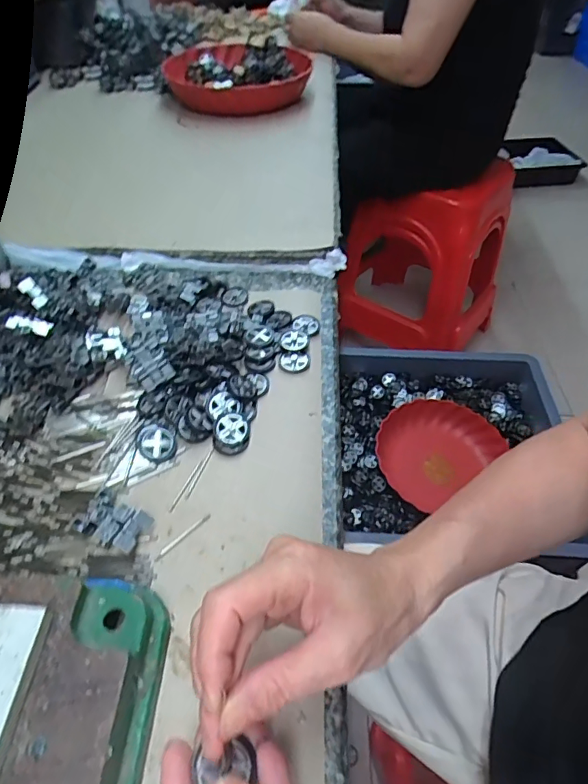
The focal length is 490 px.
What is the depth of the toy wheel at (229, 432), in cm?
38.0
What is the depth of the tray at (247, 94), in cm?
79.0
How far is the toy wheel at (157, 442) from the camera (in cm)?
37.1
